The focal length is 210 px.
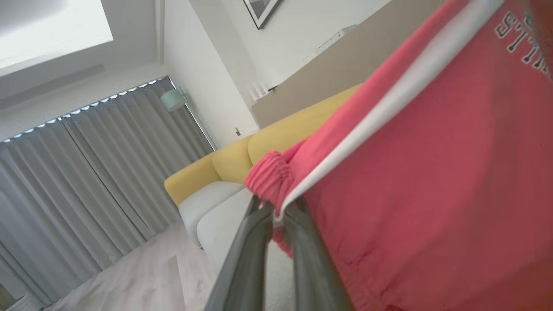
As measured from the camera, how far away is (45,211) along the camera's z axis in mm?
2511

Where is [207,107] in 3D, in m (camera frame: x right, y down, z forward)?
(-0.887, -0.736, 2.682)

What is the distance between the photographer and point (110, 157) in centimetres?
288.8

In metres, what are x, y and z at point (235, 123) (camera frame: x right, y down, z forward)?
(-0.447, -0.445, 2.272)

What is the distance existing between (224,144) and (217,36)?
1.45 meters

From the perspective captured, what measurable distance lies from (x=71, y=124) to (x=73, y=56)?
950 millimetres

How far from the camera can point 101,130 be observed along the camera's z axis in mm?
2864

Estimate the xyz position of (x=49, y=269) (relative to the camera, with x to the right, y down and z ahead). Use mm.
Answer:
(-2857, 1315, 2468)

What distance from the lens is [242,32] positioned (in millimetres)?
1814

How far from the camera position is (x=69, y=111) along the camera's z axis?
2.66m

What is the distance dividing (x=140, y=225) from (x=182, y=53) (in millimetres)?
2411

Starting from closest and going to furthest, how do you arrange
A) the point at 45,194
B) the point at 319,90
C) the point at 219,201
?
the point at 319,90 → the point at 219,201 → the point at 45,194

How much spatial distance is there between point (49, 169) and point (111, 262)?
1.45m

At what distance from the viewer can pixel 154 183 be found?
313.8 cm

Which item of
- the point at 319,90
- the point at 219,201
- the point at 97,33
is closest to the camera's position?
the point at 319,90

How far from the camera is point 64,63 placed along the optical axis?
7.332ft

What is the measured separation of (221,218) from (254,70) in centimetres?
137.9

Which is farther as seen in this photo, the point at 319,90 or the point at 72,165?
the point at 72,165

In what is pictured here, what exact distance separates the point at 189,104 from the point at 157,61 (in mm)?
836

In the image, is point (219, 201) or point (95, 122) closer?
point (219, 201)

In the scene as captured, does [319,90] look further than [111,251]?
No

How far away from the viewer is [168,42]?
99.71 inches

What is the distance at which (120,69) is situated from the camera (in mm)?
2904
